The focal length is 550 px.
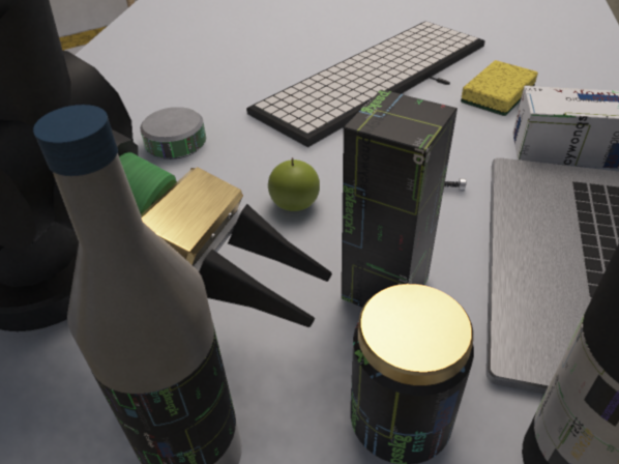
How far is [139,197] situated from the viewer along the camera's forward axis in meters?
0.397

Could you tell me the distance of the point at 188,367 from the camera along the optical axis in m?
0.312

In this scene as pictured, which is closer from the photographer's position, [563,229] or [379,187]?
[379,187]

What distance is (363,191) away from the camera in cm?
44.4

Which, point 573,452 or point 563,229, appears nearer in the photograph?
point 573,452

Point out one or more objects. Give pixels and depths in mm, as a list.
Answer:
- keyboard [360, 80]: 855 mm
- jar [409, 372]: 342 mm
- box [392, 192]: 429 mm
- bottle [140, 314]: 278 mm

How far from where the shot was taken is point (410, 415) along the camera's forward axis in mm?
368

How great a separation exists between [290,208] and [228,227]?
0.638 feet

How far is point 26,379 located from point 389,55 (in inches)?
28.17

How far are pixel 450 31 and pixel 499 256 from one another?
56.3 cm

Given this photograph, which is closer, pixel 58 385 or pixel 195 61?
pixel 58 385

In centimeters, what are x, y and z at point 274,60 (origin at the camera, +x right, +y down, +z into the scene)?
(-6.0, -29.6, 95.3)

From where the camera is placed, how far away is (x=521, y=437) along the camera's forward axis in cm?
43.7

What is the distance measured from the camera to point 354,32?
1030mm

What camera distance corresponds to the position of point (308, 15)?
1100 millimetres

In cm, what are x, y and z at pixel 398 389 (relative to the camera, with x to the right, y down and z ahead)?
(5.7, 10.2, 35.3)

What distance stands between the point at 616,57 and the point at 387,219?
0.716 metres

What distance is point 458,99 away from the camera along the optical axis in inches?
32.88
